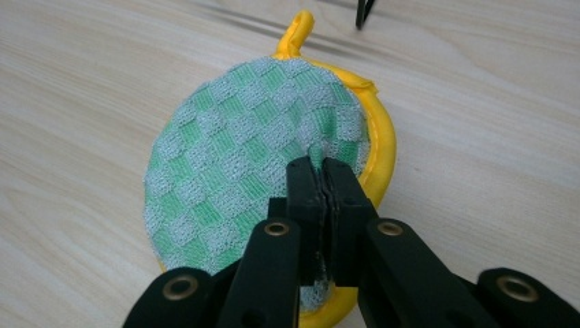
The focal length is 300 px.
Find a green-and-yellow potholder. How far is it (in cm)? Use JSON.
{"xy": [289, 108], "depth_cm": 11.6}
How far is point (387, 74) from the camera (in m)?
0.17
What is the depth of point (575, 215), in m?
0.14
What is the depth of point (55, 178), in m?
0.18
